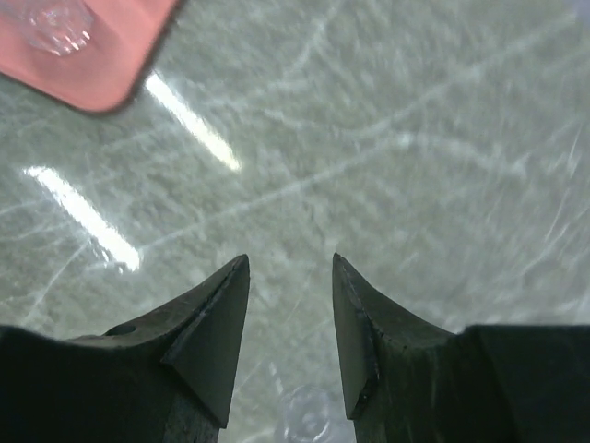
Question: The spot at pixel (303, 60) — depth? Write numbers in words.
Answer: Fifteen inches.

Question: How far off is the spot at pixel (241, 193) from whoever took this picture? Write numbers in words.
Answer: Fifteen inches.

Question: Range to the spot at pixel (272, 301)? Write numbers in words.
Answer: Fifteen inches.

